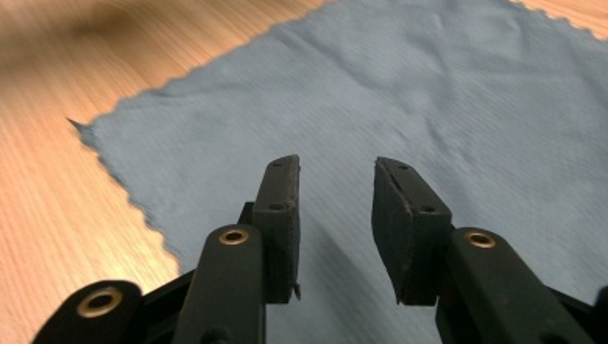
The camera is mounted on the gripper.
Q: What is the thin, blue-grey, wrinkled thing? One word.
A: Cloth
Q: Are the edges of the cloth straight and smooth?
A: No, they're zigzag.
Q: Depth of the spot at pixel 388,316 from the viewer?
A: About 4.5 inches.
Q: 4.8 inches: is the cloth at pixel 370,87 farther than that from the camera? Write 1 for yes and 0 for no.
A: 1
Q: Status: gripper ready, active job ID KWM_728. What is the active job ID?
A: The active job ID is KWM_728.
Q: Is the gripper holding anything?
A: No, it's empty.
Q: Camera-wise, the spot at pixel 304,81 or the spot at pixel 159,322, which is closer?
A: The nearer one is the spot at pixel 159,322.
